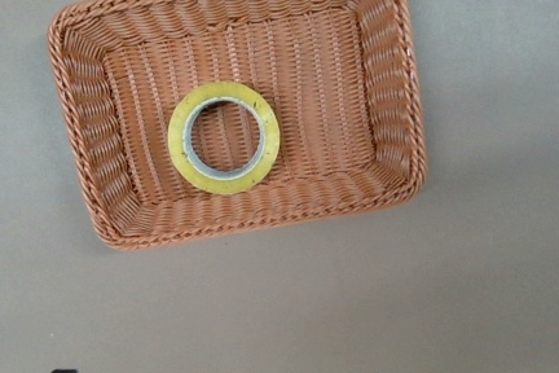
If a gripper is opened to exactly fit the basket located at (86,115) and then used on the tape, would the opening be too narrow or too wide?
Too wide
From one position equally far from both, which of the basket located at (86,115) or the tape would still fit entirely in the frame at a tighter zoom?
The tape
If the basket located at (86,115) swapped spots with whatever lies at the centre of the frame, would the centre item head right or left?
Left
Pulling the basket located at (86,115) to centre it in the picture: is the trailing edge its left or right side?
Left
